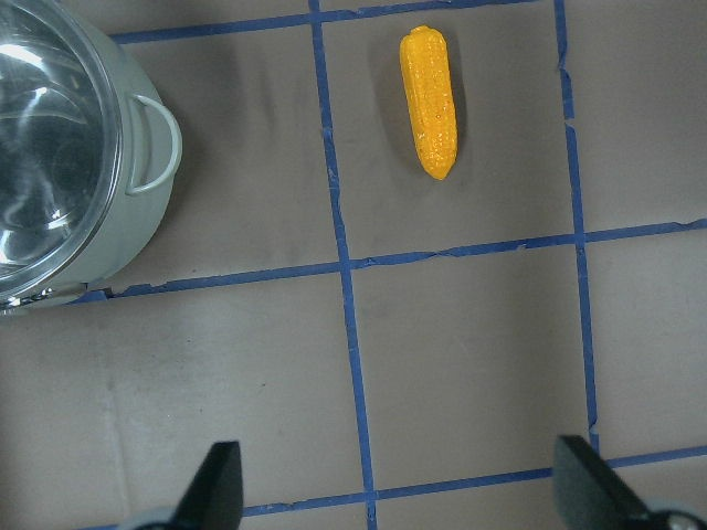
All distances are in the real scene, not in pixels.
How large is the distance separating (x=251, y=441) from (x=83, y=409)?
0.552ft

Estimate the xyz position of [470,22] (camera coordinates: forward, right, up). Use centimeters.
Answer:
(49.0, 10.6, 23.0)

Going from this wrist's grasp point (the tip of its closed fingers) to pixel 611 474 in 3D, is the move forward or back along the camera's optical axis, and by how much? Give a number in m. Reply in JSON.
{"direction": "back", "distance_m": 0.039}

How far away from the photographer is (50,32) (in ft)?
1.258

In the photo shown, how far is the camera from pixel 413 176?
19.67 inches

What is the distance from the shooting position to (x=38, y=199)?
0.443 meters

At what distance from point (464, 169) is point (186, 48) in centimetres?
29.0

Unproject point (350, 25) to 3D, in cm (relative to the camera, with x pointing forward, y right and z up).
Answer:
(48.6, -0.9, 22.4)

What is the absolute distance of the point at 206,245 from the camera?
0.496 meters

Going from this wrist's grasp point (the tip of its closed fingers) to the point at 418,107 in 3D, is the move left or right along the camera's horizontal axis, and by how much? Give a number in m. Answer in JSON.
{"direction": "right", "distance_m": 0.041}

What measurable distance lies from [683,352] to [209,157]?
0.518 metres

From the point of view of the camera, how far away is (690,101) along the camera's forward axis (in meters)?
0.506

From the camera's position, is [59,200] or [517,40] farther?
[517,40]

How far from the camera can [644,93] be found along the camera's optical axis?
50.3 centimetres

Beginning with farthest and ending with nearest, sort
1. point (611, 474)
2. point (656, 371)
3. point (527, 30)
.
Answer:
point (656, 371) → point (527, 30) → point (611, 474)

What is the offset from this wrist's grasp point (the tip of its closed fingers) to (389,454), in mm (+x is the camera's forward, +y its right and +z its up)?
(361, 19, -137)

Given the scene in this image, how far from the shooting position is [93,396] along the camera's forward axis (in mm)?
503

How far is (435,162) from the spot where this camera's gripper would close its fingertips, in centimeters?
35.1

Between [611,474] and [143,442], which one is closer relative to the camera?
[611,474]

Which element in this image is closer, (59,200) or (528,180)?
(59,200)

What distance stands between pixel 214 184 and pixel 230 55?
123 millimetres

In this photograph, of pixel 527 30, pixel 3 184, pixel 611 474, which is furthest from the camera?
pixel 527 30

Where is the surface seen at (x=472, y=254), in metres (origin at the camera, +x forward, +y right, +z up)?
(0.509, 0.112, 0.007)

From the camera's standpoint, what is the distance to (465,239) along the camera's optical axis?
50.7 cm

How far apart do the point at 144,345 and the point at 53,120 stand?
0.220 m

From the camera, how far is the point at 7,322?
49.4 cm

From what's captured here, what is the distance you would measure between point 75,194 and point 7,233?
0.214ft
